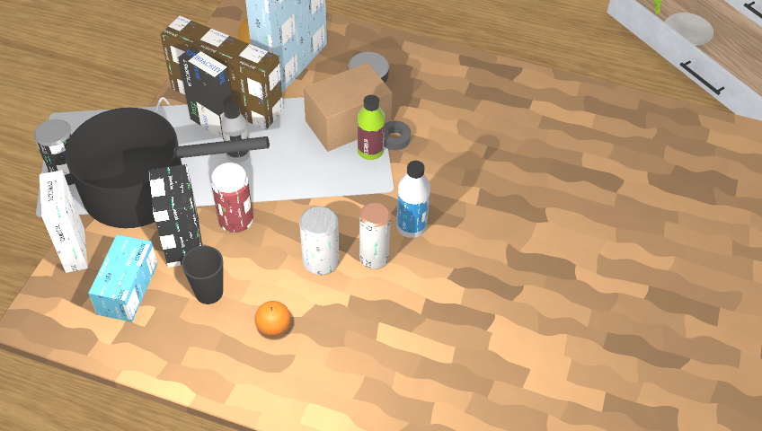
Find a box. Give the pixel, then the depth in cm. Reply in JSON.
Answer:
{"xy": [343, 104], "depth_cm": 182.7}

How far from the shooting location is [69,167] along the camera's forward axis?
1694 mm

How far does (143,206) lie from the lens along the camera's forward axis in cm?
172.0

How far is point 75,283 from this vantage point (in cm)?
168.4

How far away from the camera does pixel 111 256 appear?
163.6 centimetres

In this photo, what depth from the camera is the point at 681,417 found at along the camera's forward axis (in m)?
1.550

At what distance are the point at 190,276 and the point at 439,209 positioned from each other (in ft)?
1.615

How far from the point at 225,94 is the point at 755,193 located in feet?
3.400

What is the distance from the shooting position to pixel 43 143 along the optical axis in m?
1.720

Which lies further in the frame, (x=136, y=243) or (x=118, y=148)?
(x=118, y=148)

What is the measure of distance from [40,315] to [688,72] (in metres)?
2.182

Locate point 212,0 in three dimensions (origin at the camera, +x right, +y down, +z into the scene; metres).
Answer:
(-0.572, -0.731, 3.243)

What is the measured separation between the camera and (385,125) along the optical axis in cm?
190.3

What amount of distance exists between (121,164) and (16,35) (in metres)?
1.526

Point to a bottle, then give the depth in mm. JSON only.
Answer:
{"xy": [370, 128], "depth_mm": 1800}

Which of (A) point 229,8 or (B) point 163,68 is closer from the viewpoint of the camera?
(A) point 229,8

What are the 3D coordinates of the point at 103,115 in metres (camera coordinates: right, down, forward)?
(-0.517, -0.187, 1.780)

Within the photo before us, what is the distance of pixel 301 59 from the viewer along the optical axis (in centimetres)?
199.4
